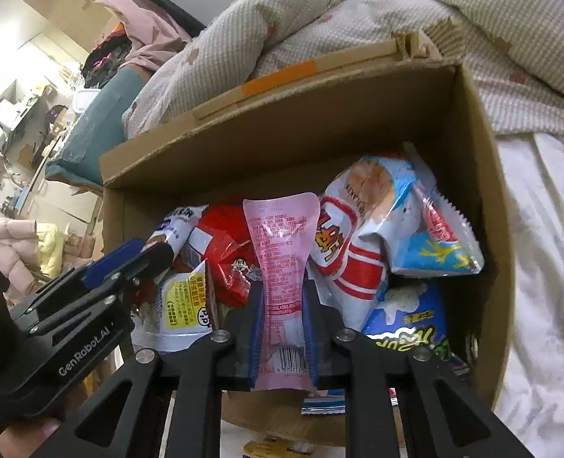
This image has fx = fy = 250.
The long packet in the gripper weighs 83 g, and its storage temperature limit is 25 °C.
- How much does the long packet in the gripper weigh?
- 83 g
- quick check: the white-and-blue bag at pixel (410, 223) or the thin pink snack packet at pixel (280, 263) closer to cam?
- the white-and-blue bag
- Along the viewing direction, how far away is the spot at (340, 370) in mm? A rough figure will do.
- 65 millimetres
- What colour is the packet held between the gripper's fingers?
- Pink
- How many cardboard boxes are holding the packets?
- There is one cardboard box holding the packets.
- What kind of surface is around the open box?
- The box is surrounded by light-coloured bedding, some of it with a checked pattern.
